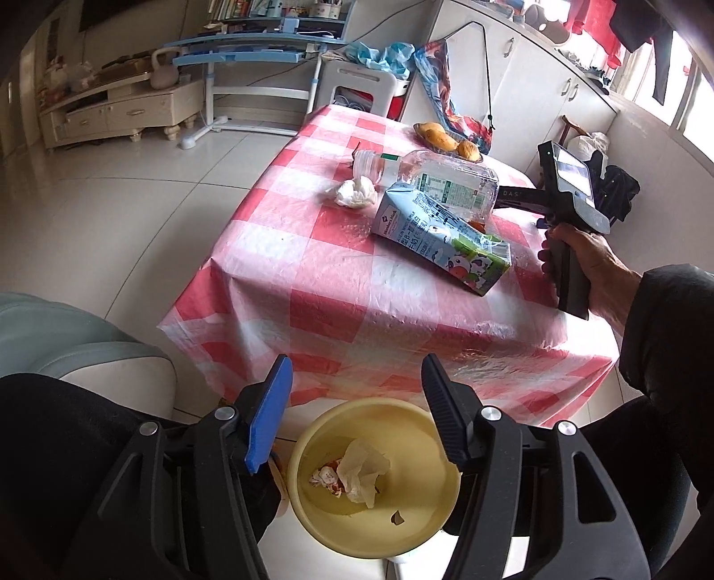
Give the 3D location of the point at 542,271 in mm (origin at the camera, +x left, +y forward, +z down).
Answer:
(-237, 290, -23)

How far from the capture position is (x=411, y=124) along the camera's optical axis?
1142mm

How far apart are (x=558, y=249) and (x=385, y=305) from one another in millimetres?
225

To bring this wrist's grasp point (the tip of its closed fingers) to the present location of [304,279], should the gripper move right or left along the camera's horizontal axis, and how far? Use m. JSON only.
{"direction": "left", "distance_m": 0.036}

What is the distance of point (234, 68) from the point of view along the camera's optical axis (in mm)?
1029

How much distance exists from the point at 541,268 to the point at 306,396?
36.1cm

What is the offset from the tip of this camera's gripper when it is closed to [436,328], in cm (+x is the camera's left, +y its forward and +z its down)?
(-6.2, 7.2, -0.6)

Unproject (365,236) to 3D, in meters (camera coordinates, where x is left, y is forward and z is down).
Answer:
(-0.009, 0.242, -0.048)

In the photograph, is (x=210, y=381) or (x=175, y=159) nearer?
(x=210, y=381)

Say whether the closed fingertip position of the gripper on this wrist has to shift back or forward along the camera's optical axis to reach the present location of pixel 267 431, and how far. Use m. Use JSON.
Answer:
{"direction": "back", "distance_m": 0.051}

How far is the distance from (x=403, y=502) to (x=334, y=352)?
0.319 metres

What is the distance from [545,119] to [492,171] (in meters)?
1.341

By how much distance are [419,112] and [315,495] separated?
56.72 inches

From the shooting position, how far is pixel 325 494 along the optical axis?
39.3 cm

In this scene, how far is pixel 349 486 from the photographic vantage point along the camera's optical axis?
1.288ft

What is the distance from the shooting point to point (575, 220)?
20.8 centimetres

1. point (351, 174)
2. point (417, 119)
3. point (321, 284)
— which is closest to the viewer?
point (321, 284)

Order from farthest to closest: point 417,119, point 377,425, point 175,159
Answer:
1. point 417,119
2. point 175,159
3. point 377,425

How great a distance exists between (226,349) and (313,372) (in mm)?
106

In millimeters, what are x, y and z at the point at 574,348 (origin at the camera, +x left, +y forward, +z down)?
(-235, 222, 62)

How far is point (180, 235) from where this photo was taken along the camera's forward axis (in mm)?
716

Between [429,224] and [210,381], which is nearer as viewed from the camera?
[429,224]

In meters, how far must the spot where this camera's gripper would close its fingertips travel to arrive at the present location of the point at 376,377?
0.174

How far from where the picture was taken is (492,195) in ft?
0.806

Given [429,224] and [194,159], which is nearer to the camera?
[429,224]

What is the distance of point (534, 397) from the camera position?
324 mm

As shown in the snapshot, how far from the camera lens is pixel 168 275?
2.055ft
